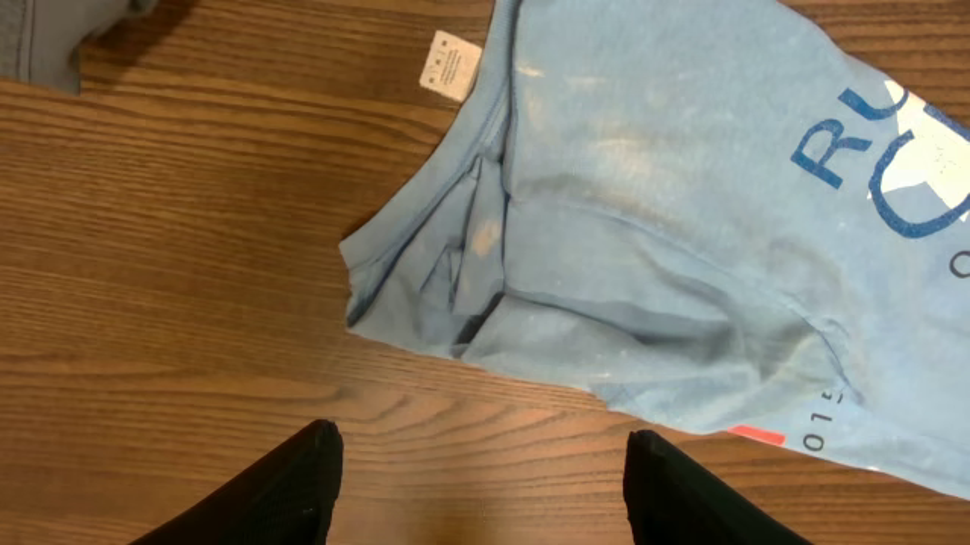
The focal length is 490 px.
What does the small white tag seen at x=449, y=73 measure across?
0.9 inches or so.

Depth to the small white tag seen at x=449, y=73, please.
It's about 9.2 inches away.

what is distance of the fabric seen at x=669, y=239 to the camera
It's about 10.3 inches away.

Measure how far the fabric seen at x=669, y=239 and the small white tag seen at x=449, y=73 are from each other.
5.6 inches

